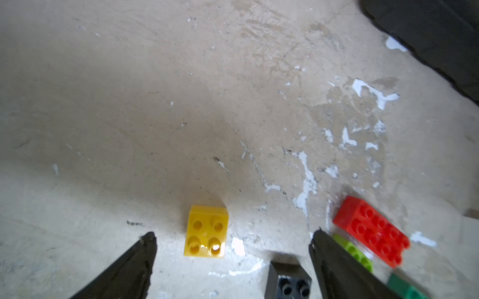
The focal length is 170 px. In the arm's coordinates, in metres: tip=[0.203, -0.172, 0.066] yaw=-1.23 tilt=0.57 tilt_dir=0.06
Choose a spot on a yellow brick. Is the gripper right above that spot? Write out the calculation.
Yellow brick: pixel (205, 231)
Spot straight below the gripper: (228, 216)
Gap right in the picture ≈ -0.018 m
Gap up in the picture ≈ -0.009 m
Picture right, in the arm's axes = (cos(yaw), sin(yaw)) = (cos(-1.23), sin(-1.23)) = (0.334, -0.942)
Picture up, in the arm's axes = (-sin(yaw), cos(yaw)) = (0.942, 0.334)
Move = gap right × picture right + gap up × picture up = -0.018 × (0.334, -0.942) + (-0.009) × (0.942, 0.334) = (-0.014, 0.014) m
Goal = tip + move = (0.203, -0.172) + (-0.014, 0.014) = (0.189, -0.158) m
Distance to move = √((-0.014)² + 0.014²) = 0.01980 m
Lined up (within 0.02 m)? 0.01980 < 0.02, so yes
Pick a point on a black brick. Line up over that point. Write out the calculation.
Black brick: pixel (287, 280)
Spot straight below the gripper: (228, 216)
Gap right in the picture ≈ 0.051 m
Gap up in the picture ≈ -0.051 m
Picture right, in the arm's axes = (cos(yaw), sin(yaw)) = (cos(-1.23), sin(-1.23)) = (0.334, -0.942)
Picture up, in the arm's axes = (-sin(yaw), cos(yaw)) = (0.942, 0.334)
Move = gap right × picture right + gap up × picture up = 0.051 × (0.334, -0.942) + (-0.051) × (0.942, 0.334) = (-0.031, -0.065) m
Goal = tip + move = (0.203, -0.172) + (-0.031, -0.065) = (0.172, -0.237) m
Distance to move = √((-0.031)² + (-0.065)²) = 0.072 m
Already lined up (within 0.02 m)? 0.072 ≥ 0.02, so no
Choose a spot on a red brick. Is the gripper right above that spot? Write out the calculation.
Red brick: pixel (371, 230)
Spot straight below the gripper: (228, 216)
Gap right in the picture ≈ 0.135 m
Gap up in the picture ≈ -0.018 m
Picture right, in the arm's axes = (cos(yaw), sin(yaw)) = (cos(-1.23), sin(-1.23)) = (0.334, -0.942)
Picture up, in the arm's axes = (-sin(yaw), cos(yaw)) = (0.942, 0.334)
Move = gap right × picture right + gap up × picture up = 0.135 × (0.334, -0.942) + (-0.018) × (0.942, 0.334) = (0.028, -0.133) m
Goal = tip + move = (0.203, -0.172) + (0.028, -0.133) = (0.231, -0.305) m
Distance to move = √(0.028² + (-0.133)²) = 0.136 m
Lined up (within 0.02 m)? 0.136 ≥ 0.02, so no
